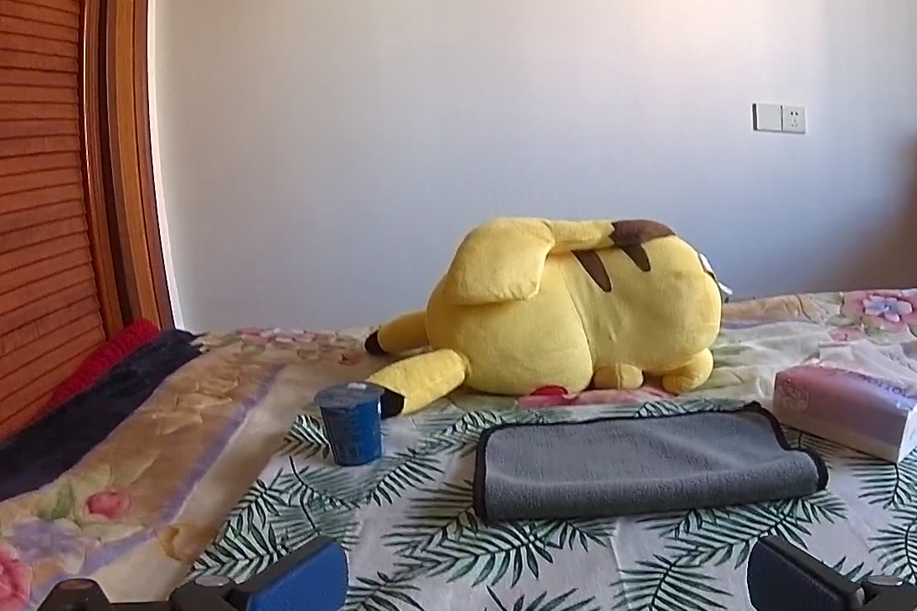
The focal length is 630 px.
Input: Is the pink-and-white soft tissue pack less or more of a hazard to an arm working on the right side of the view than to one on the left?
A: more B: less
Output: A
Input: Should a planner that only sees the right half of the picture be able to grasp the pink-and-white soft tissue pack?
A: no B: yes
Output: B
